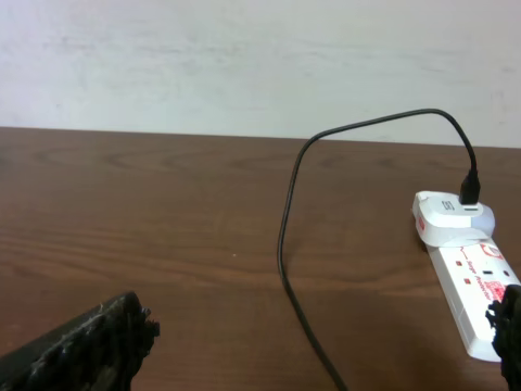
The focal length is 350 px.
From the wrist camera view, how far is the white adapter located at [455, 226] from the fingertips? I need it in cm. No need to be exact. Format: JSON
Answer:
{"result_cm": 27}
